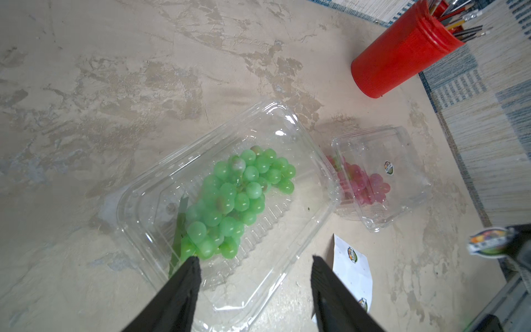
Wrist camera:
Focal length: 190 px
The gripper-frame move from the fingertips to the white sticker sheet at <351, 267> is 146 mm to the right, 177 mm down and 122 mm forward.
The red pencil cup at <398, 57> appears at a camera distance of 355 mm.
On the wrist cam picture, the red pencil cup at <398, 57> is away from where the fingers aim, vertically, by 93 mm up.
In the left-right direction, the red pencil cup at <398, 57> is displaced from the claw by 273 mm to the right.
